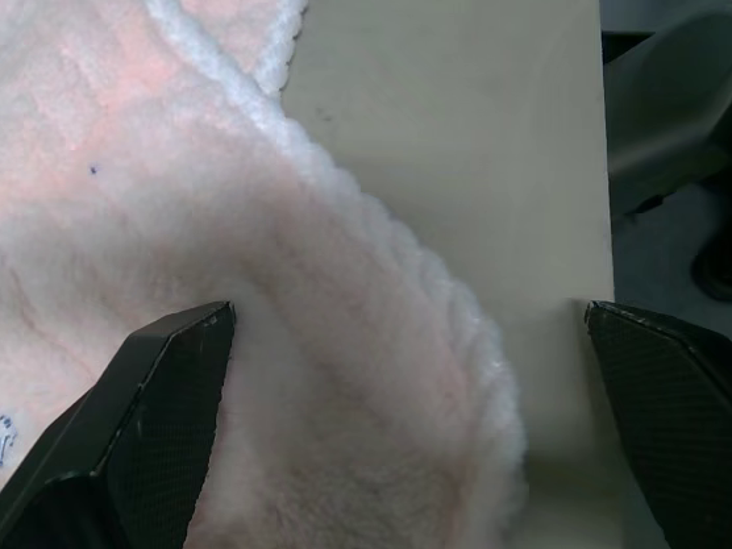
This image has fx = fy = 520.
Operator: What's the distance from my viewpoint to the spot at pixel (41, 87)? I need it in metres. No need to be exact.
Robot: It's 0.13 m away.
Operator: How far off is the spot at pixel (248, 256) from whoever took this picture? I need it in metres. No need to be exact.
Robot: Close to 0.11 m.
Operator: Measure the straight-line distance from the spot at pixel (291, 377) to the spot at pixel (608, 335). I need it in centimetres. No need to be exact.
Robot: Roughly 6 cm.
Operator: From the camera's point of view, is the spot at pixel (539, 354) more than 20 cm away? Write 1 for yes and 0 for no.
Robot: 0
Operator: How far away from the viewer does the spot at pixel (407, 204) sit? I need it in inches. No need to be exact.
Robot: Somewhere near 4 in.
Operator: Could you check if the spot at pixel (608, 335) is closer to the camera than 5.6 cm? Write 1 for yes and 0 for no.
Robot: 0
